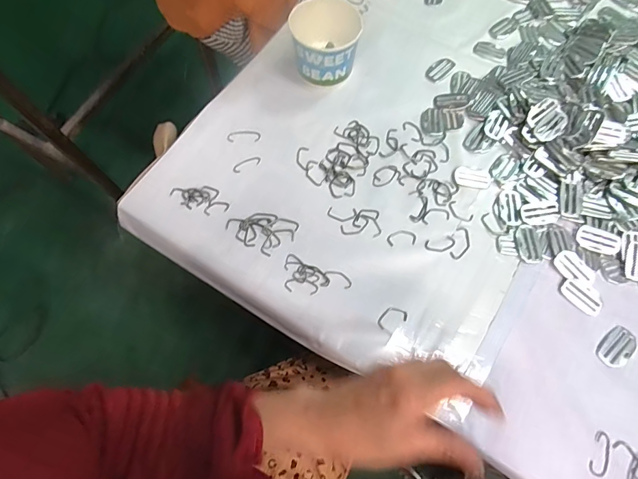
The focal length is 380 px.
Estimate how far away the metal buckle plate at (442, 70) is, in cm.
56.0
